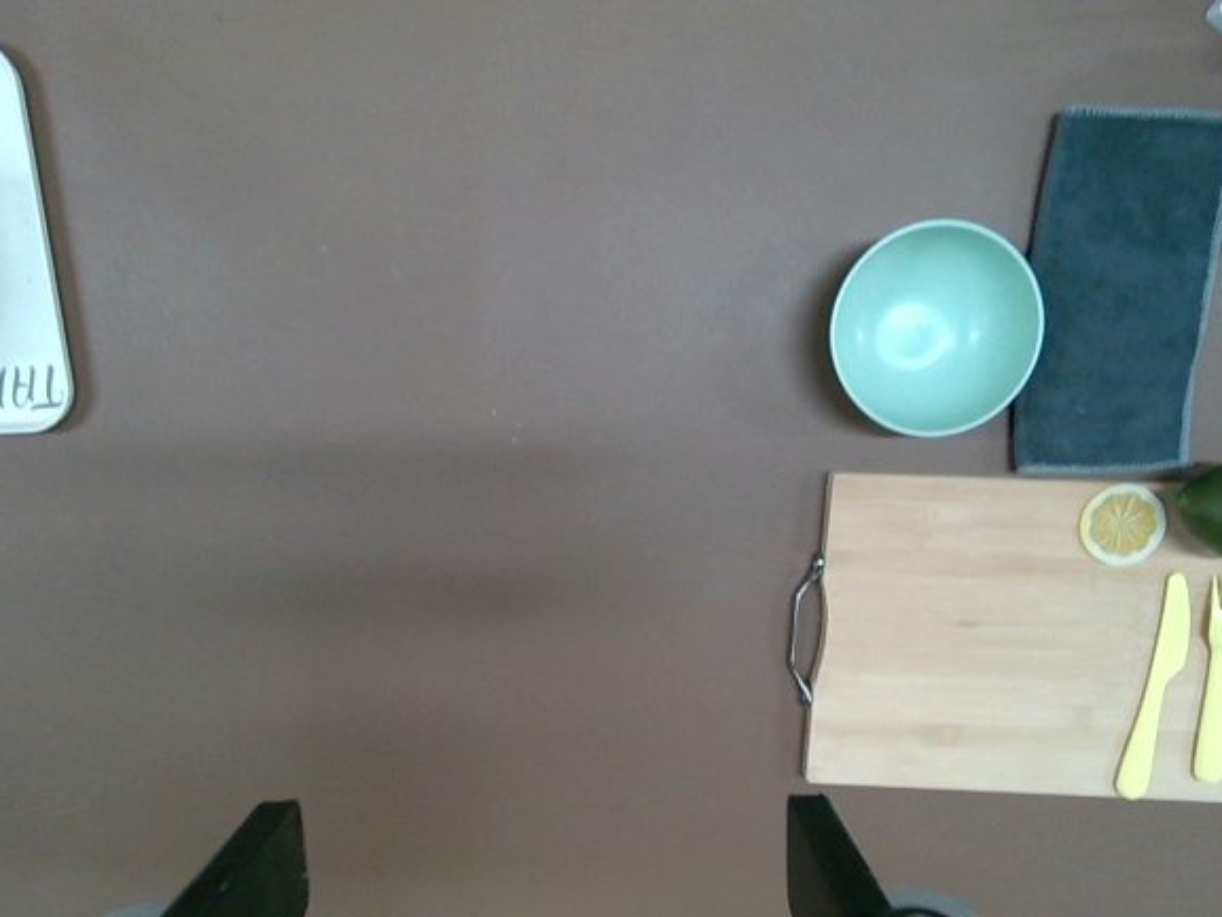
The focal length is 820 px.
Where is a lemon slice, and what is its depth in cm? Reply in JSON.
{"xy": [1121, 524], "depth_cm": 57.0}
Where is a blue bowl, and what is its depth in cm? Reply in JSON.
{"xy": [939, 312], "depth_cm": 54.8}
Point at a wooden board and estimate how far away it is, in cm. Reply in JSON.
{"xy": [985, 655], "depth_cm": 59.4}
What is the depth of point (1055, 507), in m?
0.573
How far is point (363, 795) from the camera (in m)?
0.646
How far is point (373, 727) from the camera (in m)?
0.635
